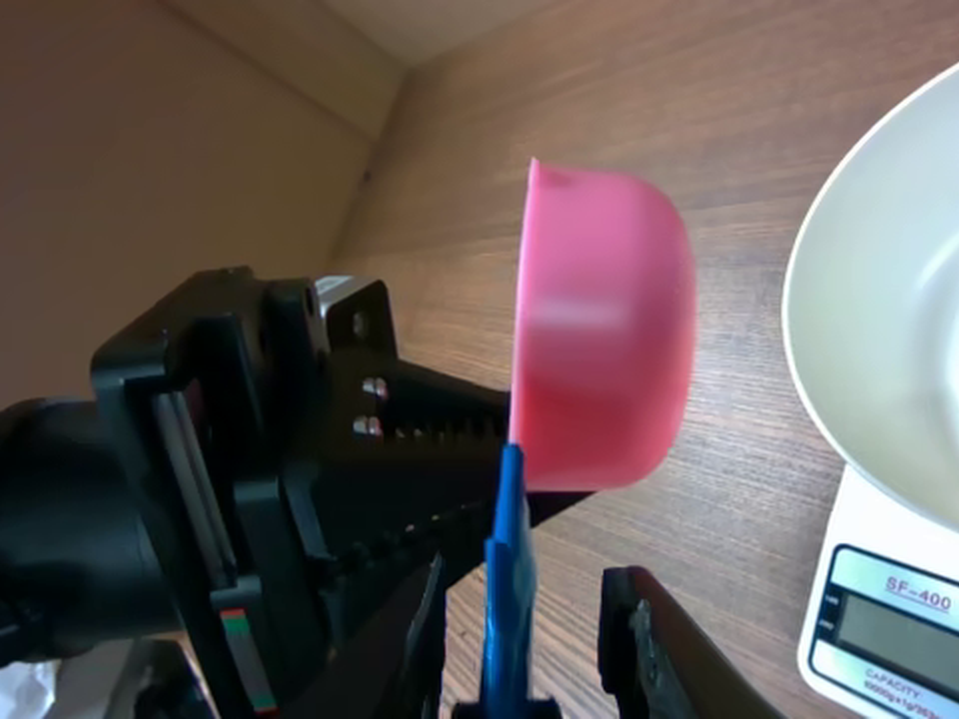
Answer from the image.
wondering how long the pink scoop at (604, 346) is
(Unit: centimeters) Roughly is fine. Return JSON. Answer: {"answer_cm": 7}
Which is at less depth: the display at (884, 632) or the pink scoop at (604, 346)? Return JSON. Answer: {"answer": "pink scoop"}
